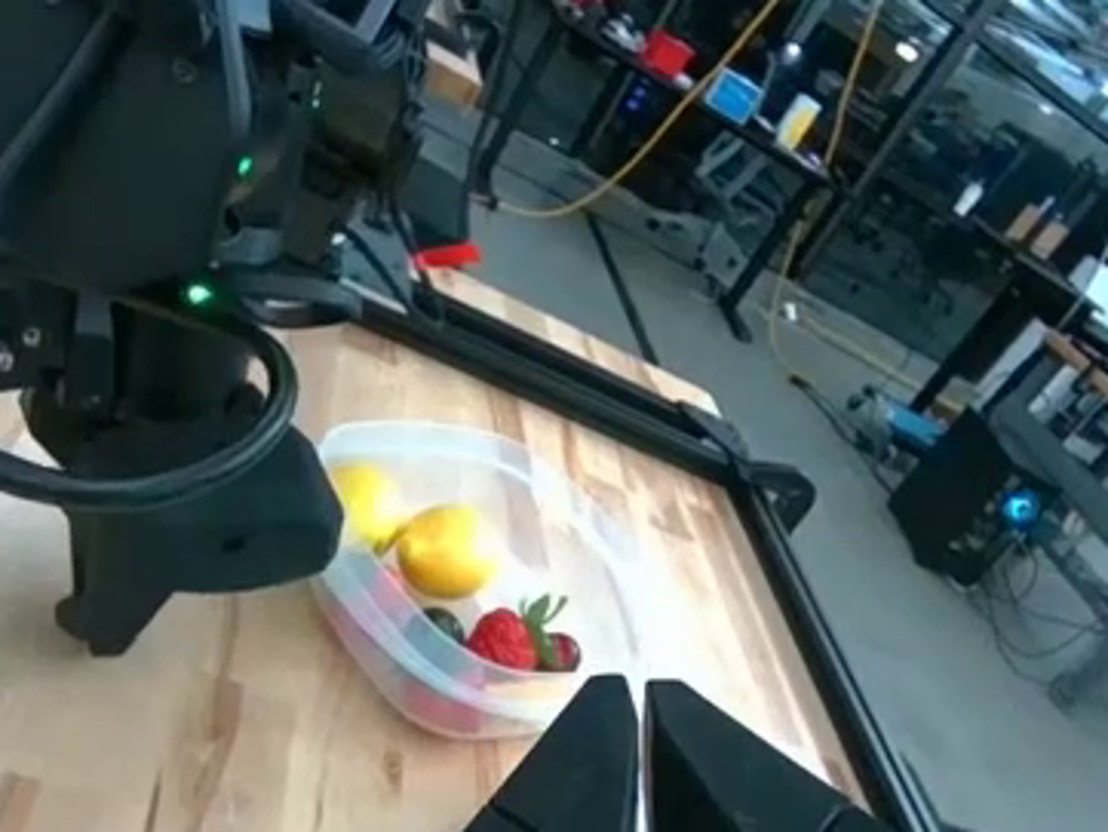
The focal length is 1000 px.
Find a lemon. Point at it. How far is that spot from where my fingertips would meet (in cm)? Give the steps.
Where the fingertips would meet: at (662, 720), depth ≈ 10.9 cm
Lemon: at (443, 551), depth ≈ 45.3 cm
Ahead = object depth - fingertip depth = 45.3 - 10.9 = 34.4 cm
Right of the fingertips ≈ -6.5 cm
Down from the fingertips ≈ -1.8 cm
Straight-line distance = √(ahead² + right² + down²) = √(34.4² + (-6.5)² + (-1.8)²) = 35.1 cm
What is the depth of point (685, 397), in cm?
84.9
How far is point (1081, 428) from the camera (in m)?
3.64
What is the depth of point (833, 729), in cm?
58.0
